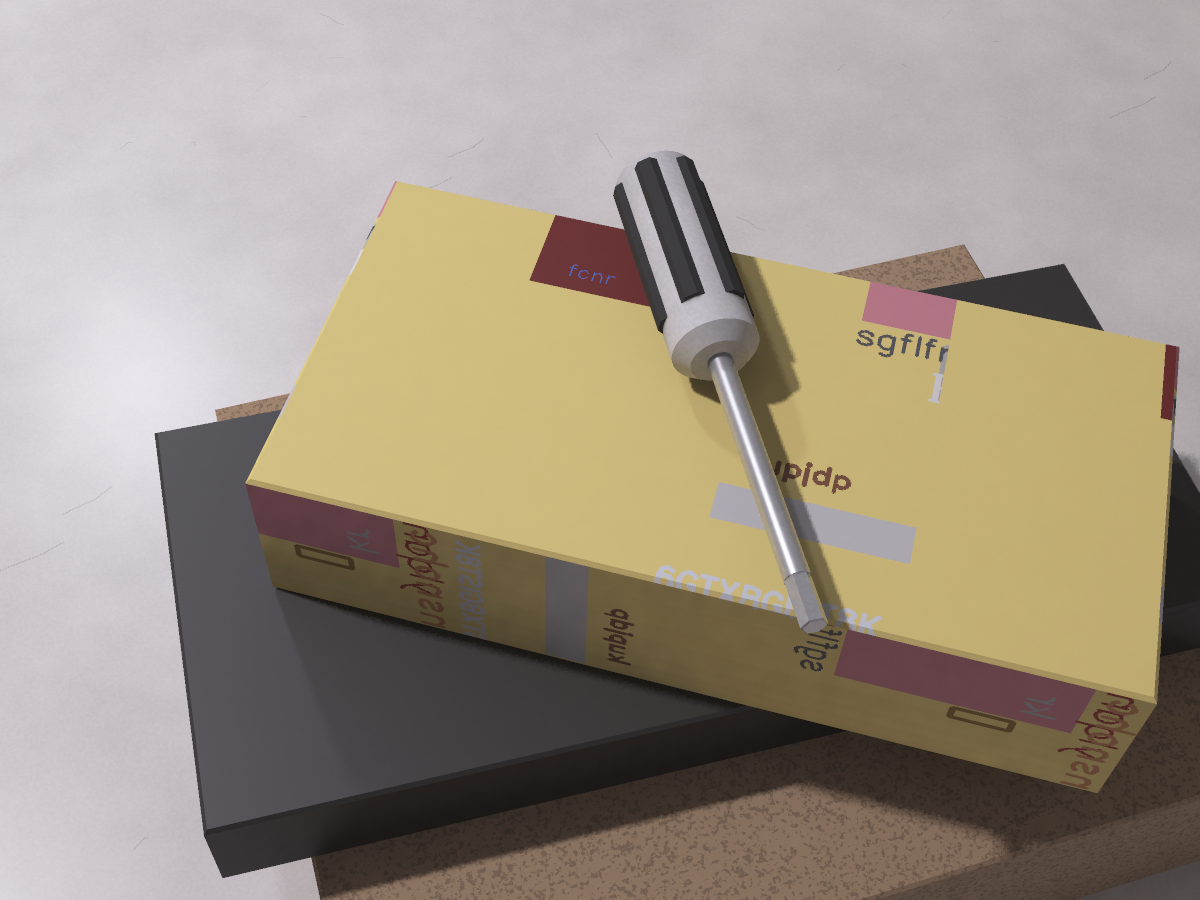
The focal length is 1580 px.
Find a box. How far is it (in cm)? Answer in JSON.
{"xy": [636, 522], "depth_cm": 29.7}
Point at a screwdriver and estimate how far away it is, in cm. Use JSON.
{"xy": [708, 330], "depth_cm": 30.3}
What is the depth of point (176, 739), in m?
0.387
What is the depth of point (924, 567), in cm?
29.3
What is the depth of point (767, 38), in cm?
55.1
